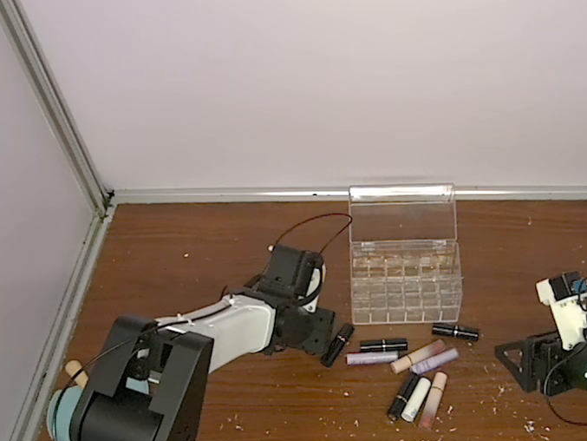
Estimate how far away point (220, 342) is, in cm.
62.7
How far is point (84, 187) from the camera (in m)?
1.227
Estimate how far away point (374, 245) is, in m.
1.039
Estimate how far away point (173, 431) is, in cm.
52.7
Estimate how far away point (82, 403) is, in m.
0.543
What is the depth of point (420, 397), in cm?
94.8
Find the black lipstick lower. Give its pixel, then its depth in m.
(409, 379), 0.967 m
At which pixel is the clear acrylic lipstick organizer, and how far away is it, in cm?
(405, 253), 108.3 cm
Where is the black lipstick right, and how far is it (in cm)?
(440, 327), 103.0 cm
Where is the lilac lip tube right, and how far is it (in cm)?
(445, 357), 99.1 cm
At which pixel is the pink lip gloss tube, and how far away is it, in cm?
(435, 397), 95.1 cm
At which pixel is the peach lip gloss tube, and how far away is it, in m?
(401, 364), 0.984 m
